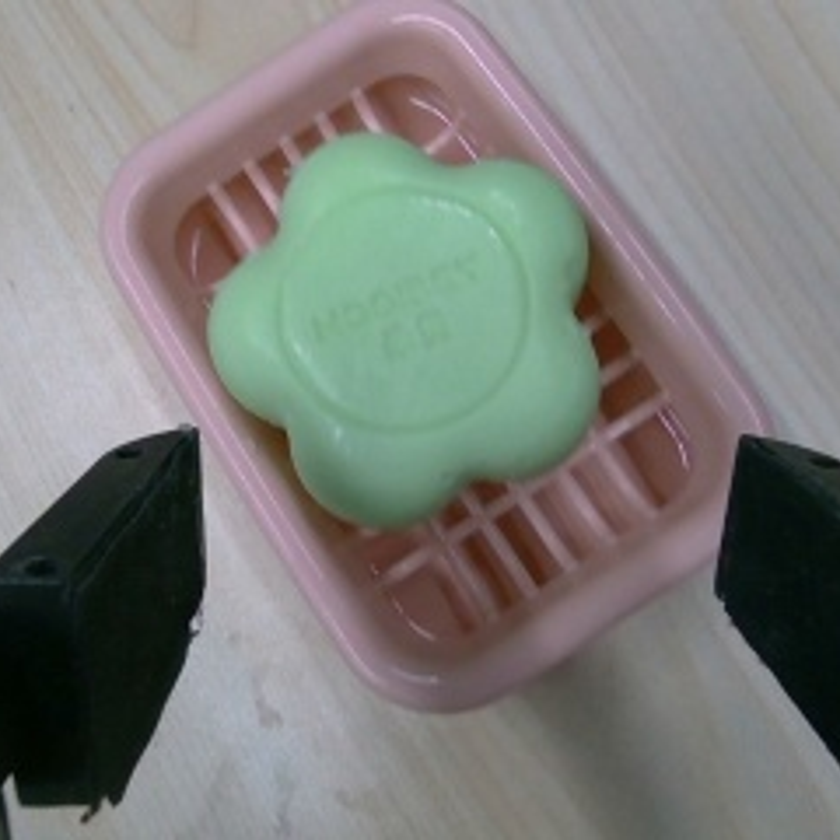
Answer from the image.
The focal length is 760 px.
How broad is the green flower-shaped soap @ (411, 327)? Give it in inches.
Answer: 2.3 inches
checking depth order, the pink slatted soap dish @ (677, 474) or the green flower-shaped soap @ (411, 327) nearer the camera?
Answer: the green flower-shaped soap
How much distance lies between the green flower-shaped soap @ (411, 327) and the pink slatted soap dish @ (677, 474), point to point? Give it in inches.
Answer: 2.5 inches
